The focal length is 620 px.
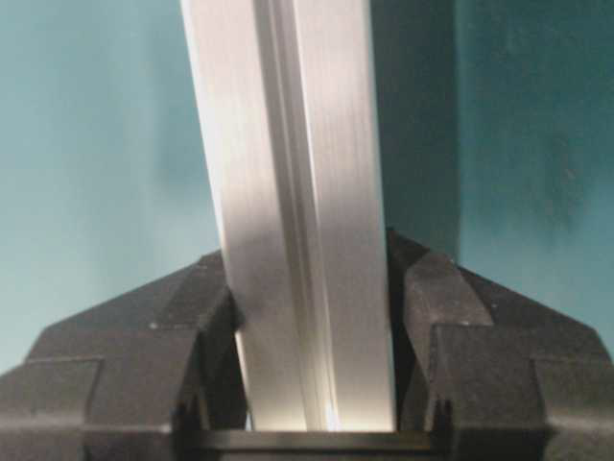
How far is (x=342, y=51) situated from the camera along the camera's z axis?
101 mm

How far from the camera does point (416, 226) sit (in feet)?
0.59

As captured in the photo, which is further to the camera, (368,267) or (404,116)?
(404,116)

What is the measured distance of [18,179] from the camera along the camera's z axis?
0.18 m

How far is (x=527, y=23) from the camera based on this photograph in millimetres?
158

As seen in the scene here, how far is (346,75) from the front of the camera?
0.10 metres

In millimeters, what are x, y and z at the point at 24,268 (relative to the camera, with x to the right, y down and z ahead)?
(-88, 9, 197)

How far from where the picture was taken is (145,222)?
188mm

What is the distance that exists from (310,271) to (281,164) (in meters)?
0.02

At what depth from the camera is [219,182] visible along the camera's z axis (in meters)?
0.11

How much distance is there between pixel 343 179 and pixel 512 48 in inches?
3.18

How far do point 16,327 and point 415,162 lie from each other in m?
0.14

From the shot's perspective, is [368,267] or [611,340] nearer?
[368,267]

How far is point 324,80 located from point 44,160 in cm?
11.2

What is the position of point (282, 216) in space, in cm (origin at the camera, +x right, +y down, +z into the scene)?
(-0.4, -0.4, 10.9)

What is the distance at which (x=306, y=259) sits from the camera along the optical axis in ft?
0.38

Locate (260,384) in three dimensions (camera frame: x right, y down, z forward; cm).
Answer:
(-0.8, 2.8, 12.0)

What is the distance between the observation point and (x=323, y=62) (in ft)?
0.33

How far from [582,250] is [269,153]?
11.5 centimetres

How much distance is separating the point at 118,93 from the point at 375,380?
0.354 ft

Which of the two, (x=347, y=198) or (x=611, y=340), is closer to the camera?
(x=347, y=198)
